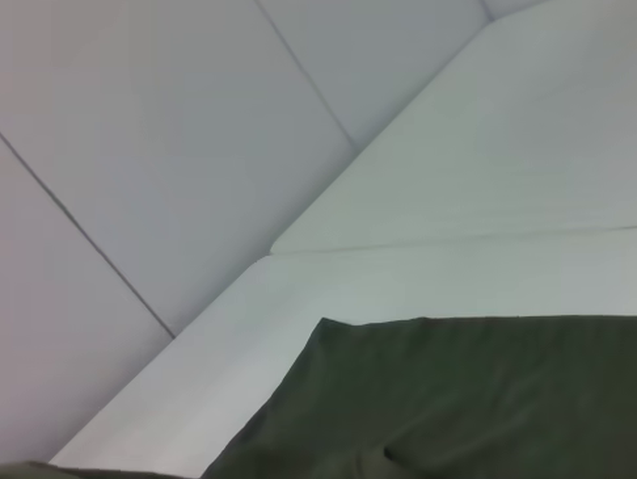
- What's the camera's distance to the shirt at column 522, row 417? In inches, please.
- about 19.5in
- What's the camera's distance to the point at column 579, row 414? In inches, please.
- about 18.4in
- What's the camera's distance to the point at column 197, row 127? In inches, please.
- about 42.1in
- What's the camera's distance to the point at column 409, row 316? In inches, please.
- about 27.2in
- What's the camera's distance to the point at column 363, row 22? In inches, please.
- about 47.5in
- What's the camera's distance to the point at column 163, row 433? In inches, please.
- about 32.2in
